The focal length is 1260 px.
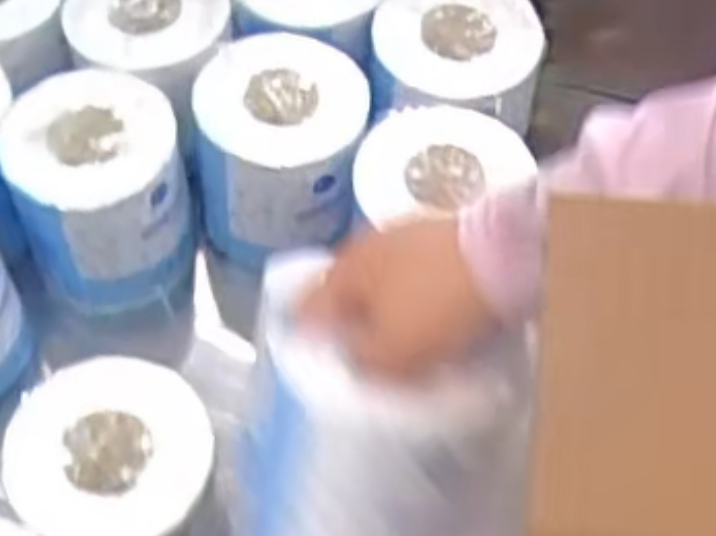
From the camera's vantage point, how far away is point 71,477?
0.581 meters

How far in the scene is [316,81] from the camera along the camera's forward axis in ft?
2.322

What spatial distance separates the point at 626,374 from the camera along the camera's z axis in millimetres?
349

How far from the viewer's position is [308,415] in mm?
479

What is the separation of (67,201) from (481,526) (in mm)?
307

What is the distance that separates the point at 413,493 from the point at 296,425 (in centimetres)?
5.1

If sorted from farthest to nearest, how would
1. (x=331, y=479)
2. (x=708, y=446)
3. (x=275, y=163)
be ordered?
1. (x=275, y=163)
2. (x=331, y=479)
3. (x=708, y=446)

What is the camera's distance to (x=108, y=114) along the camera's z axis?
69.8 cm

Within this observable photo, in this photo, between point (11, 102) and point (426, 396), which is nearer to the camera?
point (426, 396)

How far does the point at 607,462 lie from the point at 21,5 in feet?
1.755

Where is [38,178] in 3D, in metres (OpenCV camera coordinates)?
(-0.173, -0.049, 0.679)

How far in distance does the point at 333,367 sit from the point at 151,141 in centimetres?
24.6

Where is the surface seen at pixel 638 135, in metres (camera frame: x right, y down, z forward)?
(0.103, -0.049, 0.467)

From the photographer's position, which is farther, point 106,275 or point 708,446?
point 106,275

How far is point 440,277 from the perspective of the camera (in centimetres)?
49.6

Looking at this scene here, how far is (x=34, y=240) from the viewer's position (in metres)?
0.737

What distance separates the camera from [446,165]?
0.687 metres

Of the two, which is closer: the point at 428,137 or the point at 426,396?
the point at 426,396

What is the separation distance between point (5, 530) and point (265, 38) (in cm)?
32.0

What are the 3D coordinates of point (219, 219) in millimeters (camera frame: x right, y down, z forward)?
(-82, -29, 751)

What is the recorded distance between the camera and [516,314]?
19.52 inches

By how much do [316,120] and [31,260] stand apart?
19.7 cm

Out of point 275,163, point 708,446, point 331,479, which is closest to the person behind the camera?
point 708,446
